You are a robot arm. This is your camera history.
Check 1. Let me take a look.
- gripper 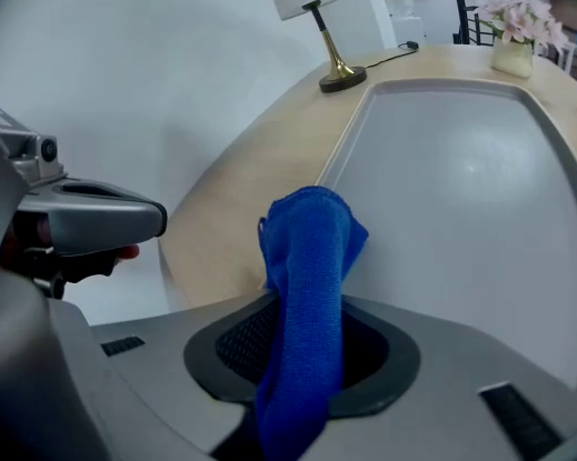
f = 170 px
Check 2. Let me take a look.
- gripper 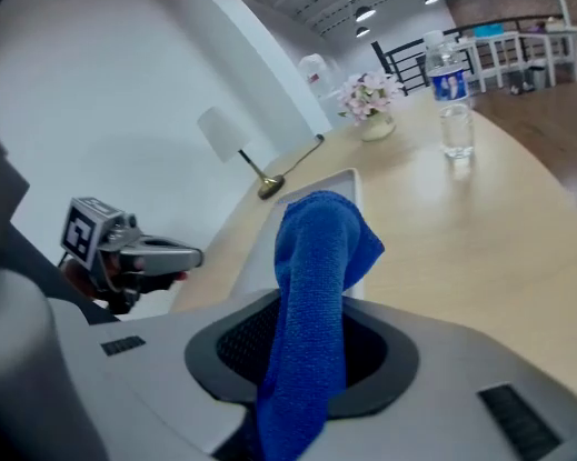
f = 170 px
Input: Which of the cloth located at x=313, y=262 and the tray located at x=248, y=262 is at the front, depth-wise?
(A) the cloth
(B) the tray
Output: A
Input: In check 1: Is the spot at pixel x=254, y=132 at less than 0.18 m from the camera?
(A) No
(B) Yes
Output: A
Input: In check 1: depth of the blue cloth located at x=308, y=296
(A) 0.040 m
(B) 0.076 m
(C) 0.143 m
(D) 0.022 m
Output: B
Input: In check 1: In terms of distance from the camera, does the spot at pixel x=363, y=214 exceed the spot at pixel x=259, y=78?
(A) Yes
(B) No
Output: B
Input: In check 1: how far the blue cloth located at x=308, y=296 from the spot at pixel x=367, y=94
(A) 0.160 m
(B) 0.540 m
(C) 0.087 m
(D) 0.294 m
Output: D
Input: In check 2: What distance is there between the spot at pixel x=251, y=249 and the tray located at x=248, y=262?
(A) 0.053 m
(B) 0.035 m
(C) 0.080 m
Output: B
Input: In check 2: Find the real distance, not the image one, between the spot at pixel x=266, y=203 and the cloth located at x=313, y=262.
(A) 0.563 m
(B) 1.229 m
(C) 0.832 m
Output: A
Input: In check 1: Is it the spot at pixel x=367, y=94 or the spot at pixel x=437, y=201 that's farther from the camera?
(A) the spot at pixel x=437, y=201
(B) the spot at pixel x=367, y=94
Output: B
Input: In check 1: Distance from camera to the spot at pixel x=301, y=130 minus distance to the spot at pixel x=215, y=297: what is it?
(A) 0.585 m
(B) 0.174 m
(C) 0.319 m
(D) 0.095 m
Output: D
